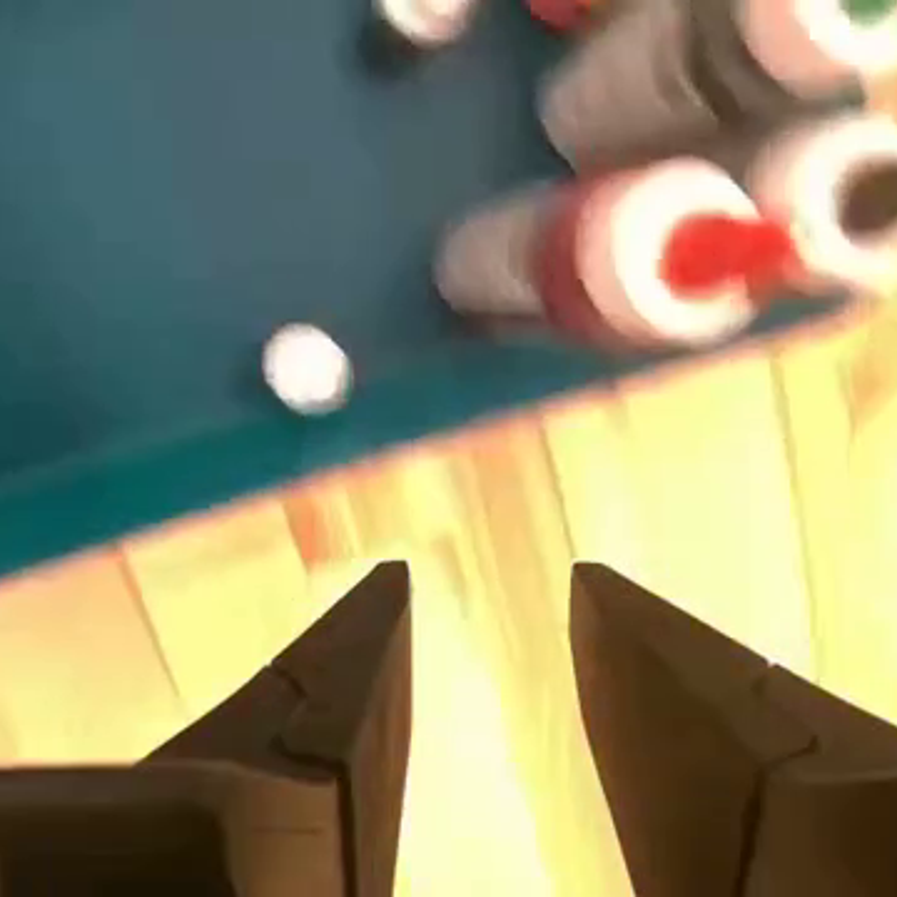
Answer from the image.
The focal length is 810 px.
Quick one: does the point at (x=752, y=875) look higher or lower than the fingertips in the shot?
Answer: The point at (x=752, y=875) is lower in the shot.
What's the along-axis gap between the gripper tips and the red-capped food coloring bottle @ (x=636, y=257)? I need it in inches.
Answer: Approximately 1.9 in.
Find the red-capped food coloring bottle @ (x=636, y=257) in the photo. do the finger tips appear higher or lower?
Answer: The finger tips are lower in the photo.
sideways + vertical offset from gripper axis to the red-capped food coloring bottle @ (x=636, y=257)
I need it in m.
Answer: You'd move 0.028 m right and 0.038 m up.
